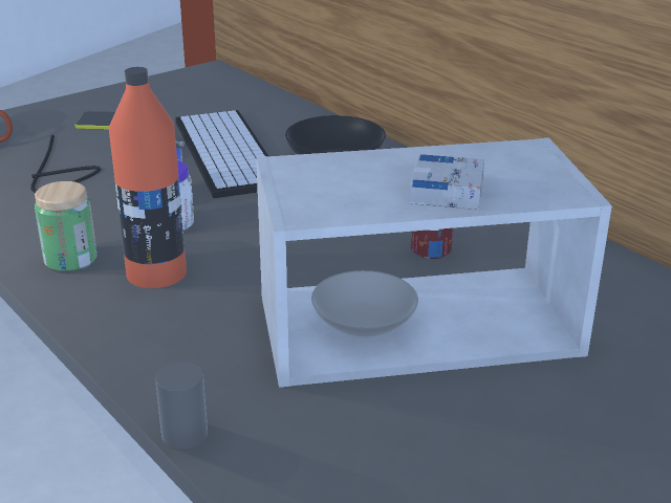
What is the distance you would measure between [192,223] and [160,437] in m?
0.512

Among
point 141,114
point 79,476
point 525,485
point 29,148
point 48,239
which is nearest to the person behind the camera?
point 525,485

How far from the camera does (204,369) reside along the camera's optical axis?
122.2 cm

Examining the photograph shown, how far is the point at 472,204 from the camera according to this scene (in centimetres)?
113.0

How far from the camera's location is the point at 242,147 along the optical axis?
5.883 feet

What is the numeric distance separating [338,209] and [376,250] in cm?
36.4

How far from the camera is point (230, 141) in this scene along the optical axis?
1.815 metres

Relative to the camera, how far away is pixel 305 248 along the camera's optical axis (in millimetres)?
1494

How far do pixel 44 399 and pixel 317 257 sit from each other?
45.19 inches

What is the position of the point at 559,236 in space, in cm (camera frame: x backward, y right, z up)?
(-127.8, 29.6, 2.0)

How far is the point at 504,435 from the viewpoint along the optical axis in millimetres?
1113

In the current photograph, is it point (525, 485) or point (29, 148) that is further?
point (29, 148)

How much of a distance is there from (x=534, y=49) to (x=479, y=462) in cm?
72.8

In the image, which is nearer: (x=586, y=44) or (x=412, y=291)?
(x=412, y=291)

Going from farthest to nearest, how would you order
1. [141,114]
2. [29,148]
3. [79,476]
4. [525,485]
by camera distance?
[79,476] > [29,148] > [141,114] > [525,485]

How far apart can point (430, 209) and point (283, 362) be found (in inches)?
10.10

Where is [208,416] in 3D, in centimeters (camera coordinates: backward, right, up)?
(-114.1, -15.0, -19.5)

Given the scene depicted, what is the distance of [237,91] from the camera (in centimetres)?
209.9

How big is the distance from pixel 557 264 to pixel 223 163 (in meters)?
0.682

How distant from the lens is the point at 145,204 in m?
1.325

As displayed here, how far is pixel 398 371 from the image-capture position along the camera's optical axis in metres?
1.210

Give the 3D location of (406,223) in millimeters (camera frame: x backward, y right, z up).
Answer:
(-1107, 81, 32)

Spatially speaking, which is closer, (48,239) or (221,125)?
(48,239)
